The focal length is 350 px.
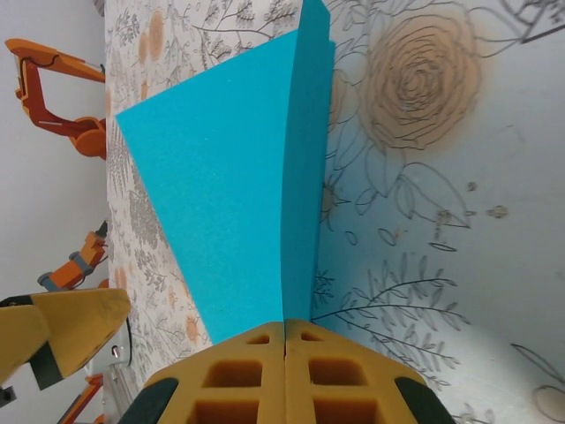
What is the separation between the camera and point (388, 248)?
11.3cm

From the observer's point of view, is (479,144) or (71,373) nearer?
(479,144)

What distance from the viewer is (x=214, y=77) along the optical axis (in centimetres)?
10.0

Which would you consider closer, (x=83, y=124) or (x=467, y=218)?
(x=467, y=218)

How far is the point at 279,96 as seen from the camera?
0.09 meters

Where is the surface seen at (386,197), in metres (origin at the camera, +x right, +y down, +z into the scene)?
(0.033, -0.005, 0.113)

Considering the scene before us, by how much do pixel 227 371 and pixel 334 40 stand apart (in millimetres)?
115

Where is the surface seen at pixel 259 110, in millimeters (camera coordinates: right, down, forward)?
(-7, -28, 97)

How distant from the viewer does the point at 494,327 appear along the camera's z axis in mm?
88

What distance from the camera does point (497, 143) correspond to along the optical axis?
0.09m

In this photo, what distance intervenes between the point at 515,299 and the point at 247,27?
164 millimetres

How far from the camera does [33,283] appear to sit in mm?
542

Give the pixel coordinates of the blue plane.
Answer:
(229,185)

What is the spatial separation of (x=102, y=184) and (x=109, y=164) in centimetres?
10.3

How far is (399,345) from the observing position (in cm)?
11.2

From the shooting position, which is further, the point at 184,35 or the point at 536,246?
the point at 184,35

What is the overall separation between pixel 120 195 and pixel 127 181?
4.5cm

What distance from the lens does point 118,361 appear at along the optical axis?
1.425 feet
